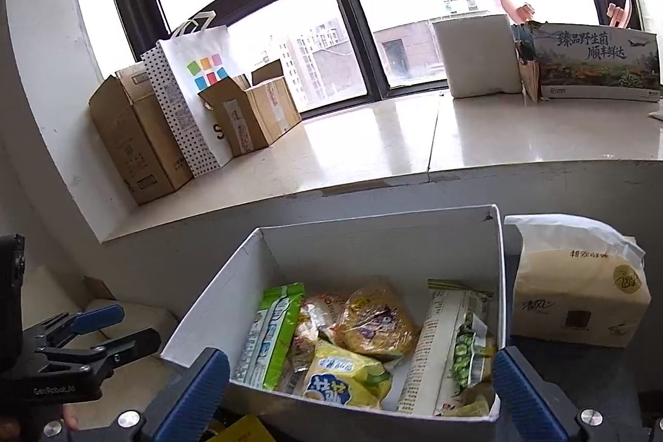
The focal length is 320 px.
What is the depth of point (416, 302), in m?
0.367
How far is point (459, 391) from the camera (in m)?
0.232
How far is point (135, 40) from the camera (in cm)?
73.9
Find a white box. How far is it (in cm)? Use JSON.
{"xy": [459, 243], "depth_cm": 31.0}
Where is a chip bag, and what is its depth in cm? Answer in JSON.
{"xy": [341, 376], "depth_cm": 24.5}
